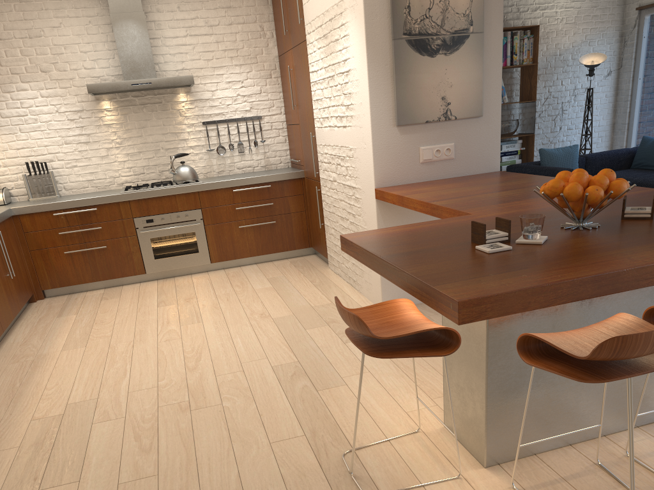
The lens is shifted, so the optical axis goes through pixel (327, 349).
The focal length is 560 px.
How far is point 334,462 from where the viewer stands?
2493 mm

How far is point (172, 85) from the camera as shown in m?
5.36

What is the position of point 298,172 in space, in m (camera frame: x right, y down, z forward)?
(-0.30, -1.85, 5.83)

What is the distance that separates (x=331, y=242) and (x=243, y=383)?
2.42 meters

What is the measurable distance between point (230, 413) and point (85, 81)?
437 centimetres

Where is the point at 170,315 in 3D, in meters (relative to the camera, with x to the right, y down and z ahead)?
(-1.32, -0.28, 4.71)

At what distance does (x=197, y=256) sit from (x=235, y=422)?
11.0 ft

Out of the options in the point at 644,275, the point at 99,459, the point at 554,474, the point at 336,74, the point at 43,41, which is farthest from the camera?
the point at 43,41

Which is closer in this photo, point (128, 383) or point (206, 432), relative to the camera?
point (206, 432)

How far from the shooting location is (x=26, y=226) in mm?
5326

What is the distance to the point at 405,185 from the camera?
12.9ft

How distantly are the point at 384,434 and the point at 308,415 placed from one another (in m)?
0.45

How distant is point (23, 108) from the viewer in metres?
5.49

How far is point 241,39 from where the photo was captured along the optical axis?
5802 millimetres

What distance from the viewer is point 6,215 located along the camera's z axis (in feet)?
16.5

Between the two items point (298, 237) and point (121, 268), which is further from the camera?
point (298, 237)

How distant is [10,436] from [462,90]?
141 inches

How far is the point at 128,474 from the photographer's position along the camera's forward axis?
101 inches

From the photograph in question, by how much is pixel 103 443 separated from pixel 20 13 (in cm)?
467

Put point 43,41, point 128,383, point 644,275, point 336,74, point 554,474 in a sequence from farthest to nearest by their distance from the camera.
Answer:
point 43,41
point 336,74
point 128,383
point 554,474
point 644,275

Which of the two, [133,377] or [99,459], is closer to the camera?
[99,459]

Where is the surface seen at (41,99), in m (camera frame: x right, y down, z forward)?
(-2.83, -2.46, 5.51)

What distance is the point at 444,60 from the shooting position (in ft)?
12.3
